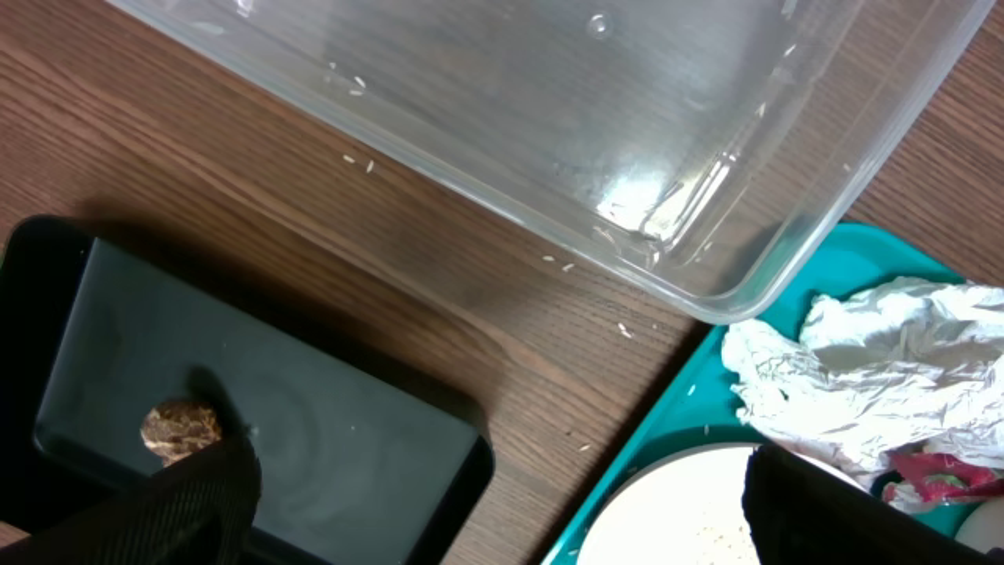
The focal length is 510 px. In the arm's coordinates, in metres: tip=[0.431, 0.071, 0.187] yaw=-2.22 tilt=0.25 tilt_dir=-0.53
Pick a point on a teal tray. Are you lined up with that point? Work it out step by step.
Teal tray: pixel (863, 258)
Spot straight below the gripper: (511, 272)
Gap right in the picture ≈ 0.184 m
Gap up in the picture ≈ 0.012 m
Picture right, in the arm's axes = (cos(yaw), sin(yaw)) = (cos(-2.22), sin(-2.22)) = (-0.605, -0.797)
Picture up, in the arm's axes = (-sin(yaw), cos(yaw)) = (0.797, -0.605)
Move = gap right × picture right + gap up × picture up = 0.184 × (-0.605, -0.797) + 0.012 × (0.797, -0.605) = (-0.102, -0.154) m
New position = tip + move = (0.431, 0.071) + (-0.102, -0.154) = (0.329, -0.083) m
Length of the move = √((-0.102)² + (-0.154)²) = 0.185 m
Lined up (within 0.02 m)? 0.185 ≥ 0.02, so no
